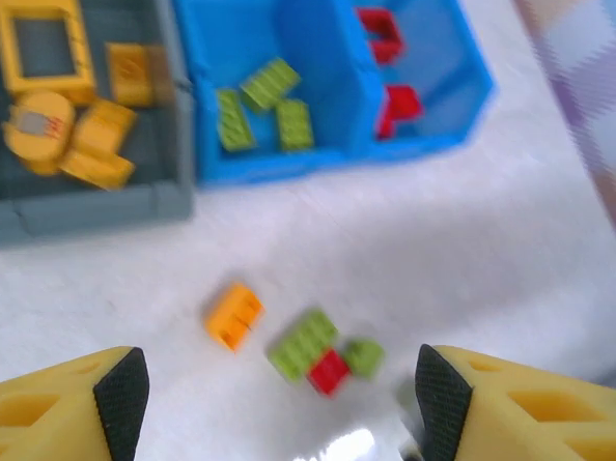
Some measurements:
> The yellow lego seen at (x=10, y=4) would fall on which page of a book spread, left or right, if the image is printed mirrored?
Right.
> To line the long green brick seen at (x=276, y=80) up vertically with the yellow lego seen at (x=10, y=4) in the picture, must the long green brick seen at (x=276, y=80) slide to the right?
No.
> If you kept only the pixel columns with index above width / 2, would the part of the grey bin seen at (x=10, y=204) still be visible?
No.
